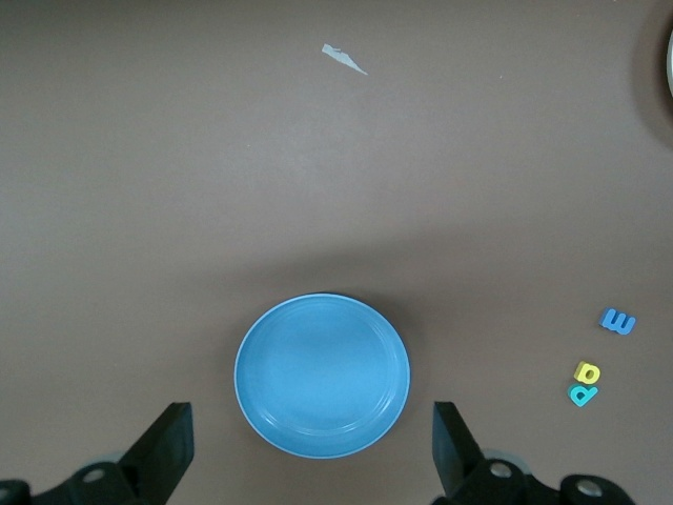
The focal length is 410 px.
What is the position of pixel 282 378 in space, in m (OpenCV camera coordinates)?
(-0.067, 0.141, 0.476)

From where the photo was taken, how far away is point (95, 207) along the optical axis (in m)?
0.447

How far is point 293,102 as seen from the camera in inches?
17.24

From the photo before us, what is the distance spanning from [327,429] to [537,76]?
467mm

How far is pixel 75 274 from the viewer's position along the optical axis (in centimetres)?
45.6

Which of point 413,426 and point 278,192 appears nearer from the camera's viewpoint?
point 278,192

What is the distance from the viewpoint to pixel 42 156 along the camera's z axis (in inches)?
17.20

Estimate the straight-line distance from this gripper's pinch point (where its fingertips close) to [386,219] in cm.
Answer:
32.0

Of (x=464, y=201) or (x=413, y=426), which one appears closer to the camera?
(x=464, y=201)

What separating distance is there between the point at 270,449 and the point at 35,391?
285 millimetres

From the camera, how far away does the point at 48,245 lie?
0.451 meters

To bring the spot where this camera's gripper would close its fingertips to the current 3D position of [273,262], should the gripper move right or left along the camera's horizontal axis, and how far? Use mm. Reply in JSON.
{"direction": "left", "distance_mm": 64}

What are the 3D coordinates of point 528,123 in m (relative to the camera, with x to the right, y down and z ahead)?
(0.209, -0.148, 0.449)

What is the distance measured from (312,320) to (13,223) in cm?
34.8

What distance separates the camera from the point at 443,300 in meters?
0.475

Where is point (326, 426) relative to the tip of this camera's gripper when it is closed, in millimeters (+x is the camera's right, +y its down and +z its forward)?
(-5, 140, 320)

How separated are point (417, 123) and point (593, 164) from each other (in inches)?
8.13

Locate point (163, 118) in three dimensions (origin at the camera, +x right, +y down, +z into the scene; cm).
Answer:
(-18.9, -14.9, 43.5)

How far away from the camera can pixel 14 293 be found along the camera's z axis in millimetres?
457

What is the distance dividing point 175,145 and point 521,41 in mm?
391

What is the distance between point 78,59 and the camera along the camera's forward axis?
1.390 ft

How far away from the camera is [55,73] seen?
16.73 inches

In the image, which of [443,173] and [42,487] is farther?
[42,487]

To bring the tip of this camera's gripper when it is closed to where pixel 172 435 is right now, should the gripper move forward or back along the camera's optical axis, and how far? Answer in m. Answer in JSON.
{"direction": "back", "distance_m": 0.032}

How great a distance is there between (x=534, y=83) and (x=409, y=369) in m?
0.344
